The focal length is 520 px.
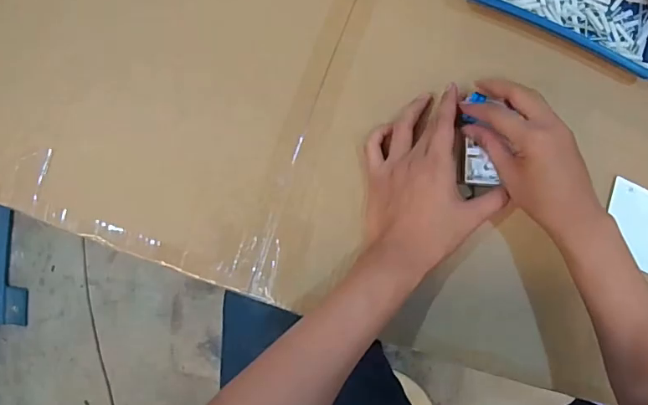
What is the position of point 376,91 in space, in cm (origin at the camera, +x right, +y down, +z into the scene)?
(5.1, -11.1, 50.3)

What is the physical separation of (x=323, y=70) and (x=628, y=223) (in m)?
0.351

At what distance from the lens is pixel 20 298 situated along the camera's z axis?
1.205m

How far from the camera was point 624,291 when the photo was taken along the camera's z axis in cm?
36.6

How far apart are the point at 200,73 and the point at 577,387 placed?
20.35 inches

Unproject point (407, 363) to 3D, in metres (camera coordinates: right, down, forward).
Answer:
(0.198, 0.383, 1.173)

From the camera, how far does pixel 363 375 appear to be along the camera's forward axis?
0.489m

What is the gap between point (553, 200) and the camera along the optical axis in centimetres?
39.8

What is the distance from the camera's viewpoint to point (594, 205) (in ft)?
1.323

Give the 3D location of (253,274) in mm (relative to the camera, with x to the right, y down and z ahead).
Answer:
(-68, 68, 489)

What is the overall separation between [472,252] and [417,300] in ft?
0.232

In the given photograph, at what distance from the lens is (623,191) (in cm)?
47.0

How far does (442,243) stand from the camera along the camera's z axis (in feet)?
1.424

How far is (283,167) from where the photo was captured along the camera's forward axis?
1.645ft

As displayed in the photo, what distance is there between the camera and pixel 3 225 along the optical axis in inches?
47.77
